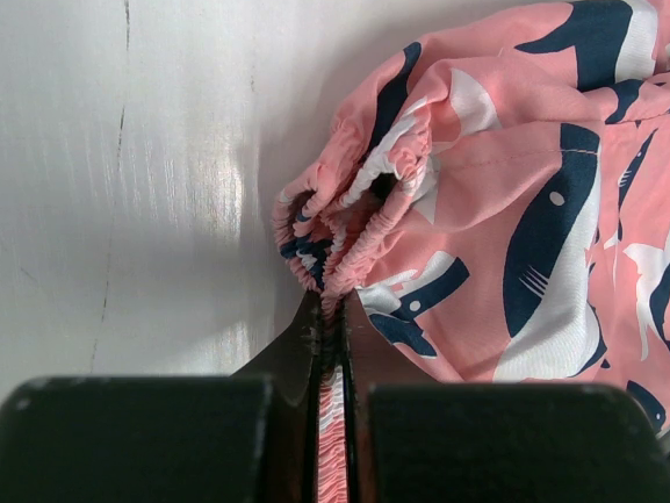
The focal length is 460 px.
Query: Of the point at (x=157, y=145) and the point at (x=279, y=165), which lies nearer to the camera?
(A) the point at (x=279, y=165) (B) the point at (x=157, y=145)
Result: B
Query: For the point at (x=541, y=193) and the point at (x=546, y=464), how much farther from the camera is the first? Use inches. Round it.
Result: 4 inches
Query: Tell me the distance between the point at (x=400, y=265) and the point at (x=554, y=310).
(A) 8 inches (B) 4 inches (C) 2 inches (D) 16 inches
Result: C
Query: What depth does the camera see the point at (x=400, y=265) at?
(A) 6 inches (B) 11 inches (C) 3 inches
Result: A
